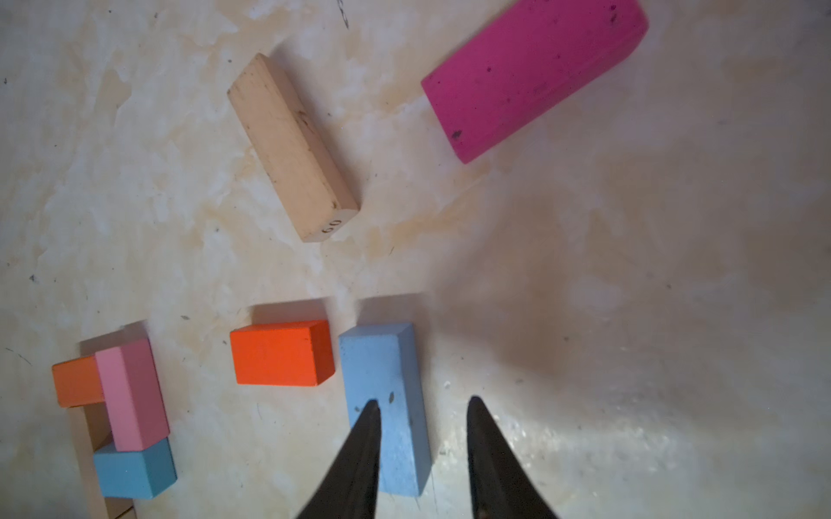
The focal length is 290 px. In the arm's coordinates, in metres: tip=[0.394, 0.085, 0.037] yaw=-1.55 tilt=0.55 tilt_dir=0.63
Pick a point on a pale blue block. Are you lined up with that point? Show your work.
Pale blue block: at (379, 363)
Where the gripper would land: (441, 385)
Gap right in the picture ≈ -0.020 m
Gap up in the picture ≈ 0.011 m
Picture right, in the arm's axes = (cos(yaw), sin(yaw)) = (cos(-1.55), sin(-1.55)) = (0.021, -1.000)
Picture up, in the arm's axes = (-sin(yaw), cos(yaw)) = (1.000, 0.021)
Move = gap right * picture right + gap up * picture up = -0.020 * (0.021, -1.000) + 0.011 * (1.000, 0.021) = (0.011, 0.020) m
New position = tip + move = (0.394, 0.085) + (0.011, 0.020) = (0.405, 0.105) m
Distance to move = sqrt(0.011^2 + 0.020^2) = 0.023 m
Lined up (within 0.02 m)? 0.023 >= 0.02, so no
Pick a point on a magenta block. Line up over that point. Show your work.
Magenta block: at (134, 402)
Where the gripper would land: (441, 385)
Gap right in the picture ≈ -0.186 m
Gap up in the picture ≈ -0.034 m
Picture right, in the arm's axes = (cos(yaw), sin(yaw)) = (cos(-1.55), sin(-1.55)) = (0.021, -1.000)
Picture up, in the arm's axes = (-sin(yaw), cos(yaw)) = (1.000, 0.021)
Move = gap right * picture right + gap up * picture up = -0.186 * (0.021, -1.000) + (-0.034) * (1.000, 0.021) = (-0.038, 0.185) m
New position = tip + move = (0.394, 0.085) + (-0.038, 0.185) = (0.356, 0.270) m
Distance to move = sqrt((-0.038)^2 + 0.185^2) = 0.189 m
Lined up to begin with (within 0.02 m)? 0.189 >= 0.02, so no
